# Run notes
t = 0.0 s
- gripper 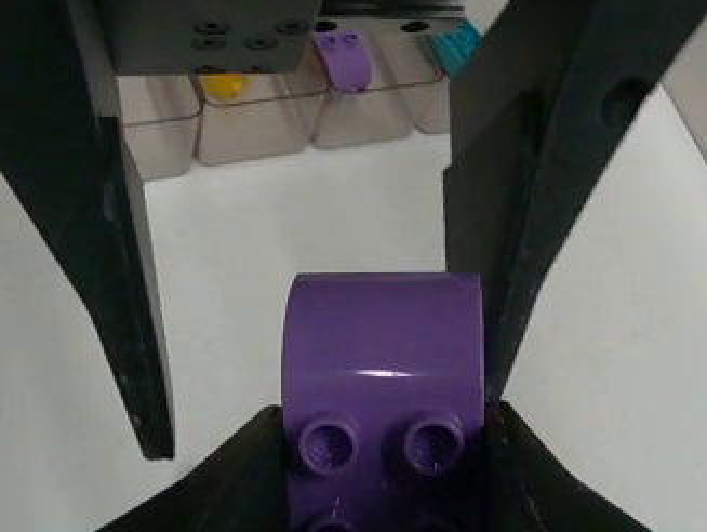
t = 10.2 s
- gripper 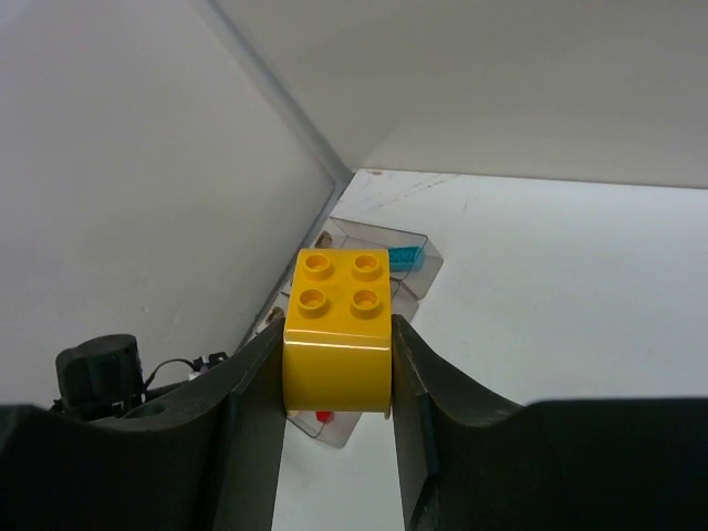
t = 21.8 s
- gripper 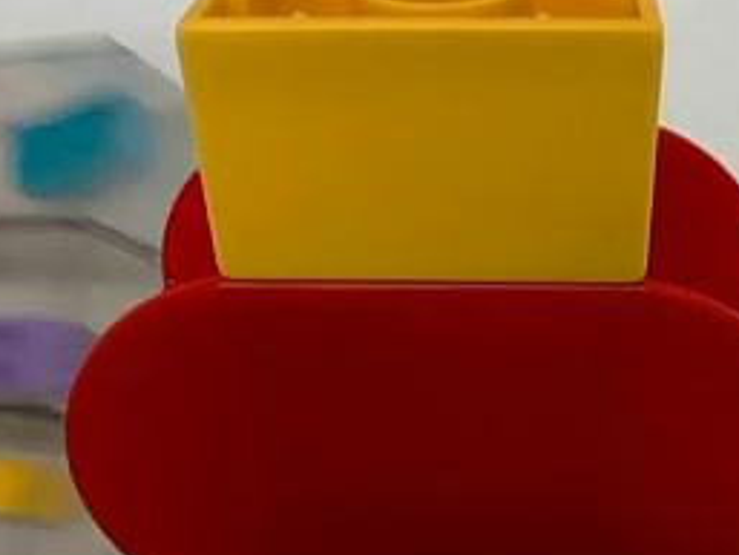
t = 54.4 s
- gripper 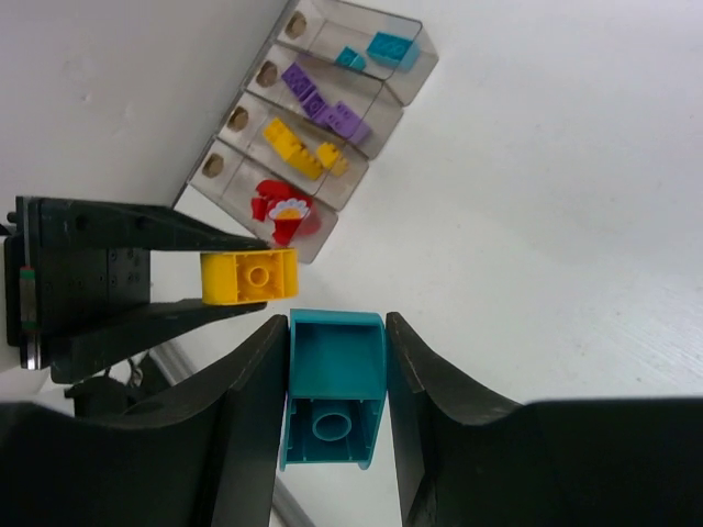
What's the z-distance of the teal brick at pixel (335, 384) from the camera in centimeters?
13.8 centimetres

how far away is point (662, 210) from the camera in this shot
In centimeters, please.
37.7 centimetres

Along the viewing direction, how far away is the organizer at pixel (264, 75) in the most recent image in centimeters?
63.2 centimetres

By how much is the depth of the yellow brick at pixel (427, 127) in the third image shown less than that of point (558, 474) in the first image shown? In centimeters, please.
2.9 centimetres

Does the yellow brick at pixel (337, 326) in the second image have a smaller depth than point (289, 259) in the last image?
Yep

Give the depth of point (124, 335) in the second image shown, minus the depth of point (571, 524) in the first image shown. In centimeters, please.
35.7 centimetres

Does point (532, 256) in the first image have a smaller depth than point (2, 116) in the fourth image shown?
Yep

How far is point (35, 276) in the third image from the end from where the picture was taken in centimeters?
63.6 centimetres

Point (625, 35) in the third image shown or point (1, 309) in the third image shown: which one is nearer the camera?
Point (625, 35) in the third image shown

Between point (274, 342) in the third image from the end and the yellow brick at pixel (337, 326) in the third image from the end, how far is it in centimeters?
2.0 centimetres

